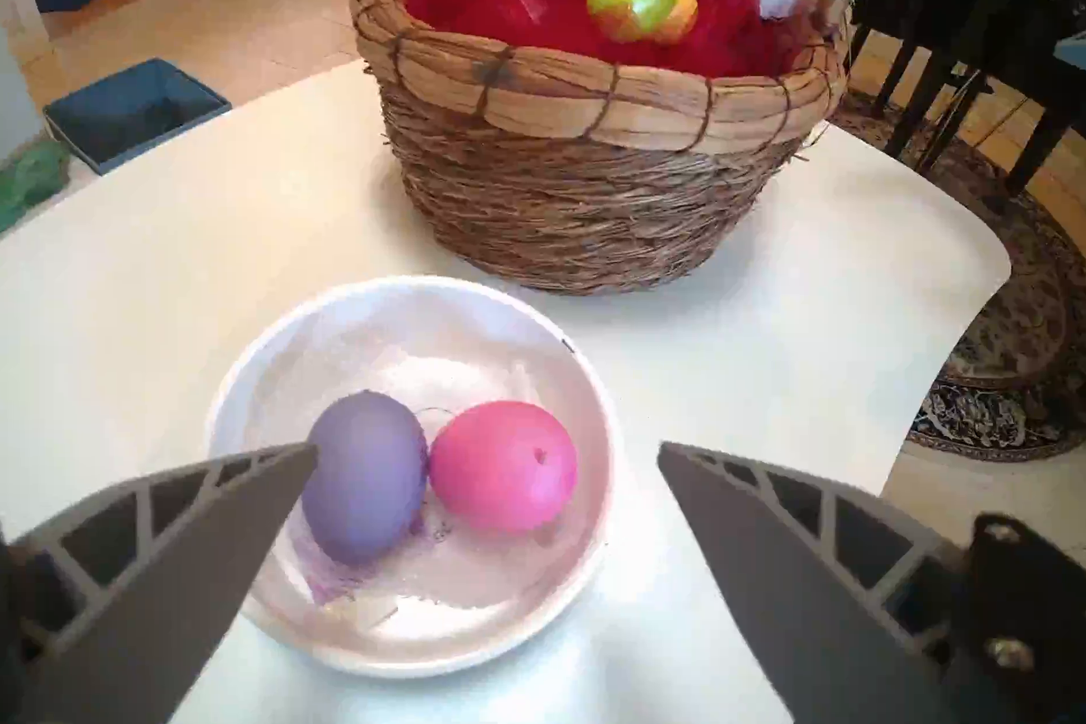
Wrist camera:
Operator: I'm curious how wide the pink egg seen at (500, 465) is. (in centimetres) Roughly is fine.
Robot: 5 cm
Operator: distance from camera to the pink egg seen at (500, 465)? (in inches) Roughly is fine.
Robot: 6 in
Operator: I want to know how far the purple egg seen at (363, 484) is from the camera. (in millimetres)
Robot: 166 mm
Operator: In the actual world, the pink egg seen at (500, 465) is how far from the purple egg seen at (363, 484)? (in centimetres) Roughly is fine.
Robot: 4 cm
